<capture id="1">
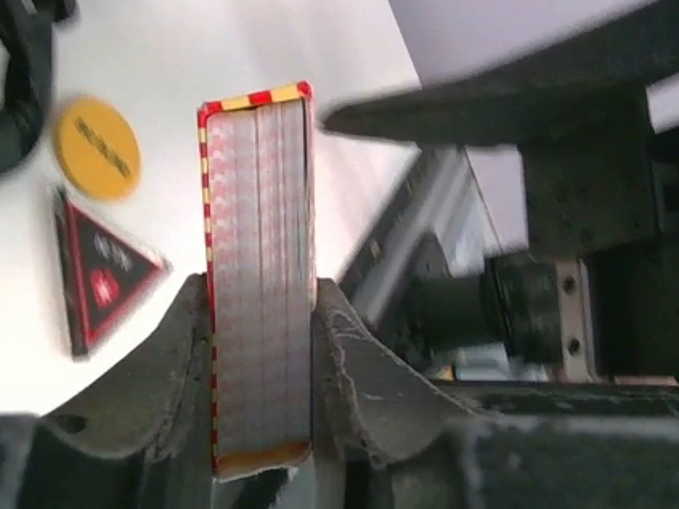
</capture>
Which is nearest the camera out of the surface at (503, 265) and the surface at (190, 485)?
the surface at (190, 485)
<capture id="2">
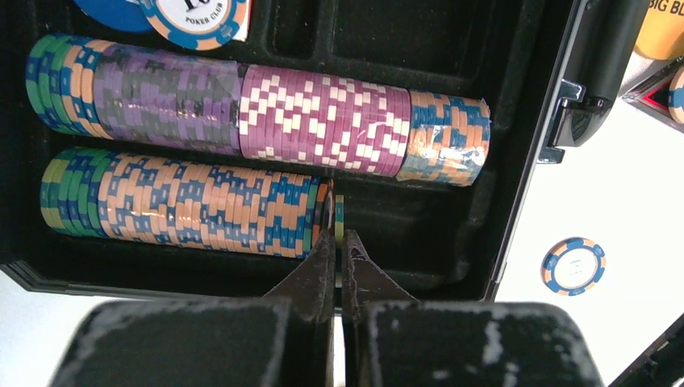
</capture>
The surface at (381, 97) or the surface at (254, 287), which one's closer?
the surface at (381, 97)
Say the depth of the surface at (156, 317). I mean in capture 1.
about 0.314m
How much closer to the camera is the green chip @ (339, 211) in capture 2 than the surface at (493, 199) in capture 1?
0.698m
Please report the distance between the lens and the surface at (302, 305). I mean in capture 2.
about 0.072m
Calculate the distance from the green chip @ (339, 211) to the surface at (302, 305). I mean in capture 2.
about 0.073m
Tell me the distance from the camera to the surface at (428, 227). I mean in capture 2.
about 0.186m
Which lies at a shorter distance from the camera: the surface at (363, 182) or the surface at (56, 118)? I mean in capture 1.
the surface at (56, 118)
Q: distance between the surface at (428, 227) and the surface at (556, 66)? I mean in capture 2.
about 0.093m
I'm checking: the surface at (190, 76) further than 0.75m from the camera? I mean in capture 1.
nope
